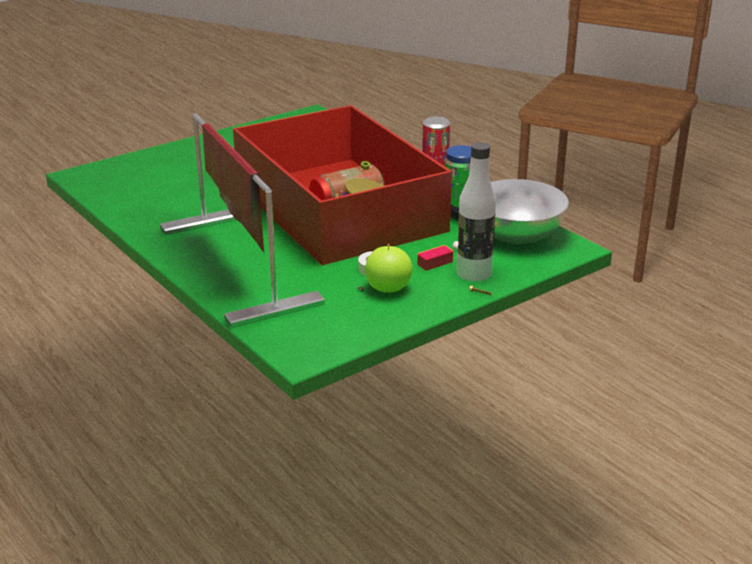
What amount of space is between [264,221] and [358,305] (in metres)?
0.35

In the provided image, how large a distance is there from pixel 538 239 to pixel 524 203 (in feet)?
0.42

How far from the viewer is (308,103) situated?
4.44 meters

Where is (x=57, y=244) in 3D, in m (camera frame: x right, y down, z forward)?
(-1.001, -0.117, 3.359)

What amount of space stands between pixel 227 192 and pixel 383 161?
0.43 metres

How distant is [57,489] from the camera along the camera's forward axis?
2.36 m

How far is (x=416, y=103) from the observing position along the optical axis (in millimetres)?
4449

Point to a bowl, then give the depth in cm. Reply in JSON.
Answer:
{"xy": [526, 207], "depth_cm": 197.7}

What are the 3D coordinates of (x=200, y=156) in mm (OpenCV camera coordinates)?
(-314, -225, 1908)

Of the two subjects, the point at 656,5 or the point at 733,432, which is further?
the point at 656,5

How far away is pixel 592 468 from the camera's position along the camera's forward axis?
241.7cm

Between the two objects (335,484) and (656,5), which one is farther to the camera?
(656,5)

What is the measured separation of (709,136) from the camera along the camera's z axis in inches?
162.31

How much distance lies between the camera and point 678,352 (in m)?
2.82

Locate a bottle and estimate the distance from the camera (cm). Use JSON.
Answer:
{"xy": [476, 219], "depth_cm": 173.3}

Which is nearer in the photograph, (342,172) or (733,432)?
(342,172)

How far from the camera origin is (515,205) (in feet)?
6.50

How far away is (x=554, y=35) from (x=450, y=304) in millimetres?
3192

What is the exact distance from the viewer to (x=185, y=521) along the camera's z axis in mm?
2268
